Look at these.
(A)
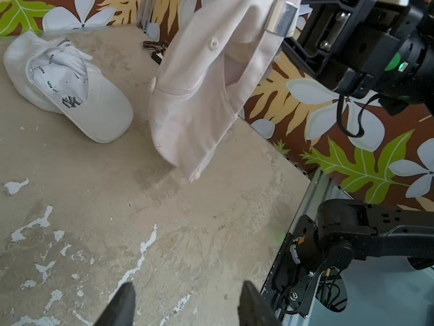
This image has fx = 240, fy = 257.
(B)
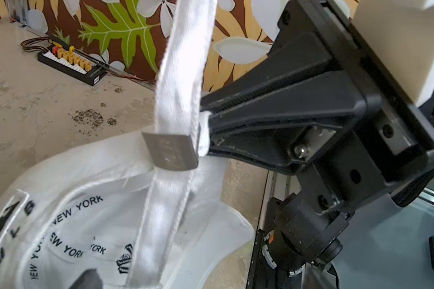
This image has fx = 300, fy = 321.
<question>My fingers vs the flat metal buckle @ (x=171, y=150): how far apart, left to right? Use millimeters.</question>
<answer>13 to the left</answer>
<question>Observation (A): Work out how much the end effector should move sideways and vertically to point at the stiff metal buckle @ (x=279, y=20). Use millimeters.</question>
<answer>70 to the right, 95 up</answer>
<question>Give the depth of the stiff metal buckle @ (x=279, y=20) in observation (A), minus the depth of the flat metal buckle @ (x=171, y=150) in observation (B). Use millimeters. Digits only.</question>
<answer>73</answer>
